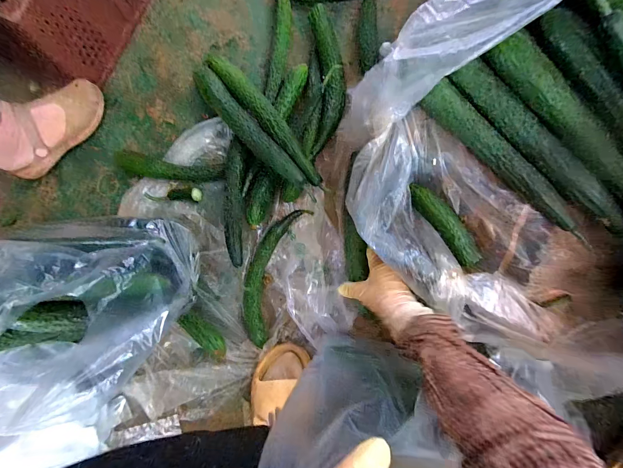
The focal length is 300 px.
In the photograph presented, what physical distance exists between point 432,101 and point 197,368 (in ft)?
1.902

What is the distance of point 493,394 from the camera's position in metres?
0.295

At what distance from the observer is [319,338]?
0.529 meters

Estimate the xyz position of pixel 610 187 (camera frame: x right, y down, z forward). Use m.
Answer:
(0.365, -0.056, 0.364)

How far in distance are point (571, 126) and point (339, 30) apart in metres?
0.436

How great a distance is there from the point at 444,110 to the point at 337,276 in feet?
0.977

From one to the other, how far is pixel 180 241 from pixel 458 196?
45.7 cm

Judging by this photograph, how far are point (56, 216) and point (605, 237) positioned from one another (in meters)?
0.917

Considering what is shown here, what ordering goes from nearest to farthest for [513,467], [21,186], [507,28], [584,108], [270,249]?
[513,467]
[507,28]
[584,108]
[270,249]
[21,186]

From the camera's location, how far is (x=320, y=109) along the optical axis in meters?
0.547

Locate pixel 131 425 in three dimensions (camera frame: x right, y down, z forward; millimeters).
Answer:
(-331, 352, 549)

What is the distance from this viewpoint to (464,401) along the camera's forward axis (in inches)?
11.87

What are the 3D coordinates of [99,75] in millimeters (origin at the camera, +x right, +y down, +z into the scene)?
(-427, -319, 601)

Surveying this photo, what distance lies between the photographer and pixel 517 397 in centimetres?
29.2

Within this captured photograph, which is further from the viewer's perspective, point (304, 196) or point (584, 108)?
point (304, 196)

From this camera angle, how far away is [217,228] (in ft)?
1.881

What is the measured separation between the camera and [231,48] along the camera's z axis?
0.606 metres

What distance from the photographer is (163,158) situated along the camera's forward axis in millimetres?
585

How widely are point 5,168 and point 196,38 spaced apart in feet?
1.431

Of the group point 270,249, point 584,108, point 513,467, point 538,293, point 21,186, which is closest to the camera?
point 513,467

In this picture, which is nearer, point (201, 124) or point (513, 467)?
point (513, 467)

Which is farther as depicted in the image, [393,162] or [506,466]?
[393,162]

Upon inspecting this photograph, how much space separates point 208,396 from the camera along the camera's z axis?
544 millimetres
